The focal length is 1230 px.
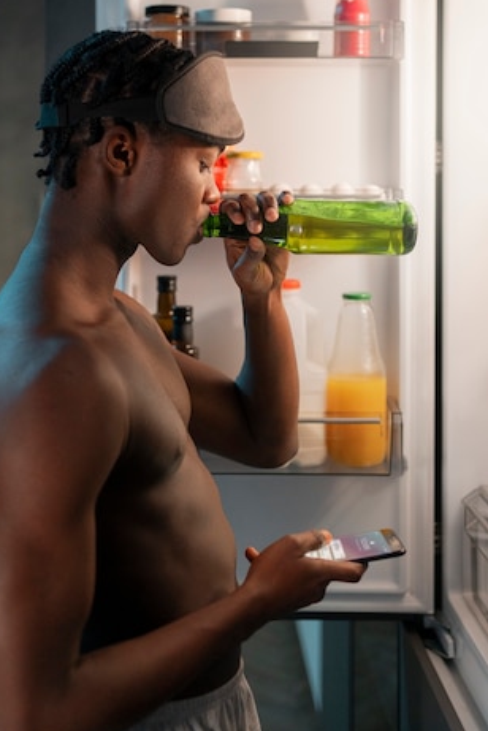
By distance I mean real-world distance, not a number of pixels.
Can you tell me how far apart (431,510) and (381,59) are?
2.38ft

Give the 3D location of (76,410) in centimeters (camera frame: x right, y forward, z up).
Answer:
(-15, 107, -4)

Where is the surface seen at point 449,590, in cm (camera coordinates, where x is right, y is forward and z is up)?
(34, 202, -37)

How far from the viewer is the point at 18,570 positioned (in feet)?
3.33

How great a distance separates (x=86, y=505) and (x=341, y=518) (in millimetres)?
1037

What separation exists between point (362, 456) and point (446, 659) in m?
0.37

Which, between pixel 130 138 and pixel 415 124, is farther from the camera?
pixel 415 124

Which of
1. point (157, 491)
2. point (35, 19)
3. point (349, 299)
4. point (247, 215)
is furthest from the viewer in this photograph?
point (35, 19)

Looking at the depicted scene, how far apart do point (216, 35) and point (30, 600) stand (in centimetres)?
109

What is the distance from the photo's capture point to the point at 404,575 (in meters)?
2.03

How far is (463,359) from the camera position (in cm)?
197

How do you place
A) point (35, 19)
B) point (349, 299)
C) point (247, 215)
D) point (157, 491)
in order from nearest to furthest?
point (157, 491)
point (247, 215)
point (349, 299)
point (35, 19)

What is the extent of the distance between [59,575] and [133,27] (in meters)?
1.07

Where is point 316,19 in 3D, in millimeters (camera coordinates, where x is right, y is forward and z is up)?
(115, 1951, 550)

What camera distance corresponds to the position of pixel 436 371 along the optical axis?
6.59ft

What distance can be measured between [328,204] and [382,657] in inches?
32.8

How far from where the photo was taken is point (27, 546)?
1.02 metres

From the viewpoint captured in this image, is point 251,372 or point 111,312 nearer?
point 111,312

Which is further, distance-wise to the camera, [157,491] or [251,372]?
[251,372]

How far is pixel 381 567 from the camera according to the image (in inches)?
80.2

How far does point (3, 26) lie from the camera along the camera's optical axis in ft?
16.3

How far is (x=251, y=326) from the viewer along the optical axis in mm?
1622

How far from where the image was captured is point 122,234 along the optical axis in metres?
1.28
